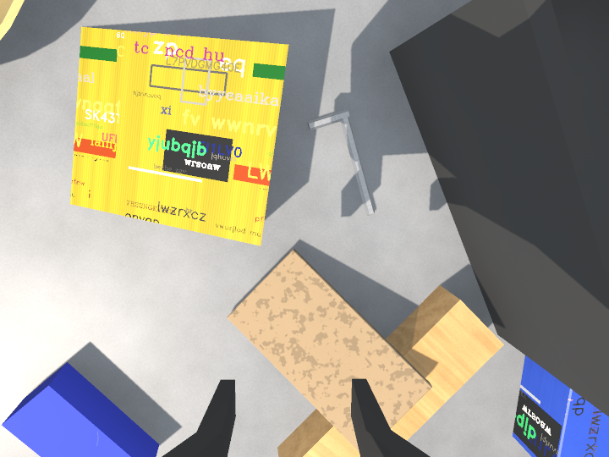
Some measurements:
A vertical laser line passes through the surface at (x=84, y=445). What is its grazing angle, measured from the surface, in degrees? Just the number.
90
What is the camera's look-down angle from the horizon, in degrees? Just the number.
76
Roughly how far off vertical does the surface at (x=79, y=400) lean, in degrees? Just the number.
0
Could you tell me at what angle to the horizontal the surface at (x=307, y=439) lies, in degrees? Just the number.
90
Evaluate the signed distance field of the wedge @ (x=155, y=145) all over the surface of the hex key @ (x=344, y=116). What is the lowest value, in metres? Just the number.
0.018
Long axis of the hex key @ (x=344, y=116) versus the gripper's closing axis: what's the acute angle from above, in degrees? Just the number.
72
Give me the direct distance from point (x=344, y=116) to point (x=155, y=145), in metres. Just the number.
0.091
